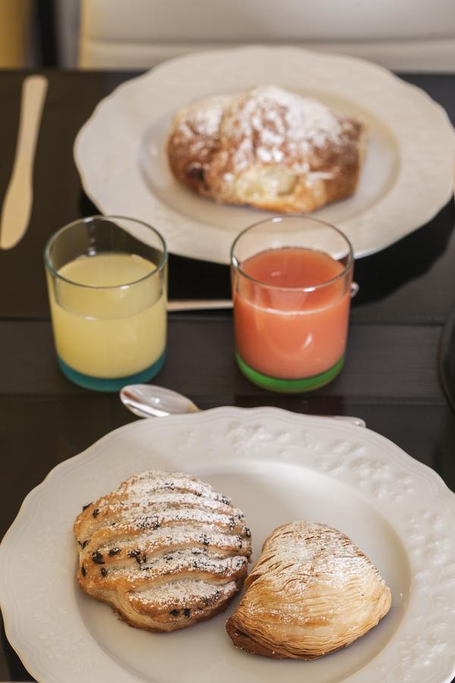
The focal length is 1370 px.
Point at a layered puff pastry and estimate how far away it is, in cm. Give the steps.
Location: (266, 149)
Endpoints: (167, 142), (362, 158)
Size in pixels = sqrt((362 - 167)^2 + (158 - 142)^2) = 196 px
Physical size: about 13.3 cm
Depth = focal length * physical size / size in pixels = 1370 * 13.3 / 196 = 93.0 cm
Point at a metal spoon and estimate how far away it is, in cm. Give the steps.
Location: (179, 402)
Endpoints: (120, 398), (365, 425)
Size in pixels = sqrt((365 - 120)^2 + (425 - 398)^2) = 246 px
Physical size: about 14.3 cm
Depth = focal length * physical size / size in pixels = 1370 * 14.3 / 246 = 79.6 cm
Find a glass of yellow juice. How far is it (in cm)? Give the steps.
Location: (108, 300)
Endpoints: (103, 215), (114, 390)
Size in pixels = sqrt((114 - 103)^2 + (390 - 215)^2) = 175 px
Physical size: about 10.4 cm
Depth = focal length * physical size / size in pixels = 1370 * 10.4 / 175 = 81.4 cm
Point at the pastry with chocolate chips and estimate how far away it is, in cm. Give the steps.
Location: (163, 550)
Endpoints: (78, 542), (249, 555)
Size in pixels = sqrt((249 - 78)^2 + (555 - 542)^2) = 171 px
Physical size: about 8.5 cm
Depth = focal length * physical size / size in pixels = 1370 * 8.5 / 171 = 68.1 cm
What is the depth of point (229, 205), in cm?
94.9
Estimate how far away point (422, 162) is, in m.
0.97
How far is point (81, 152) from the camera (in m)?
0.96
